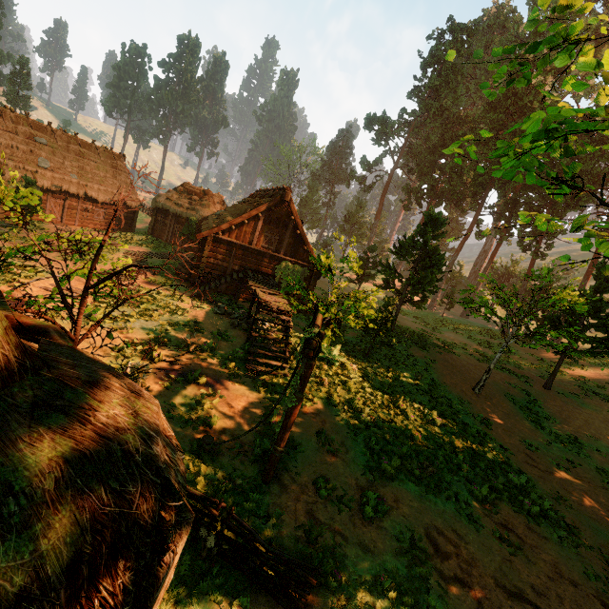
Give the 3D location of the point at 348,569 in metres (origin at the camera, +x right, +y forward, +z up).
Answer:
(0.87, 6.00, -5.23)

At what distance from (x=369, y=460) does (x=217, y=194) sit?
106 feet

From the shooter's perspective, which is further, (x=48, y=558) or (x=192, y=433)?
(x=192, y=433)

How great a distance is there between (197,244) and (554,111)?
2930 cm

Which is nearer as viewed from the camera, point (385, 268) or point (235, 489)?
point (235, 489)

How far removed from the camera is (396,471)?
28.5ft

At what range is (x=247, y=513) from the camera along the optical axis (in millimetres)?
6434

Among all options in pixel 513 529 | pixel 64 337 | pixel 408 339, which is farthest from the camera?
pixel 408 339

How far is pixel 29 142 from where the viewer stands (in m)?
25.2

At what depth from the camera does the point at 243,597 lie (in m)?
5.14

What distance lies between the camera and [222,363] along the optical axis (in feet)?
38.4

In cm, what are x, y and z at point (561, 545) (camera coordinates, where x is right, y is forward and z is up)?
(709, 839, -665)

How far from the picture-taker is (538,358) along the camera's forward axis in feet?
86.2

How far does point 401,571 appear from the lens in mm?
6273

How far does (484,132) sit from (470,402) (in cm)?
1440

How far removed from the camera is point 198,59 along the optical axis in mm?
72312

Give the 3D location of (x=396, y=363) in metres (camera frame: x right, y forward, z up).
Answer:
(5.07, 16.83, -3.29)

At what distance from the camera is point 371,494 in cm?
734

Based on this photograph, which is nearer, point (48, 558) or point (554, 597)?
point (48, 558)

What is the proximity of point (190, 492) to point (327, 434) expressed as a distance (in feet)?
16.2

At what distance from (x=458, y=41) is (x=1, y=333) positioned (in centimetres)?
5626

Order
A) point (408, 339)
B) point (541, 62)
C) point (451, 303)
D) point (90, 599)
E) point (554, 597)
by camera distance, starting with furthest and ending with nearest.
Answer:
point (451, 303), point (408, 339), point (554, 597), point (541, 62), point (90, 599)

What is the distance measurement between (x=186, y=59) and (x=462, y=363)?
276 ft
